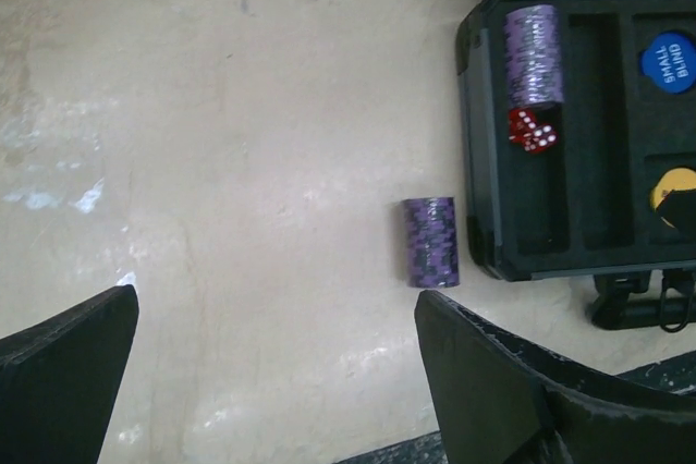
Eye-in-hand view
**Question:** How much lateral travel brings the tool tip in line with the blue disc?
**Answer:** 30.4cm right.

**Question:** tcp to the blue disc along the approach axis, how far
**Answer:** ~26.0cm.

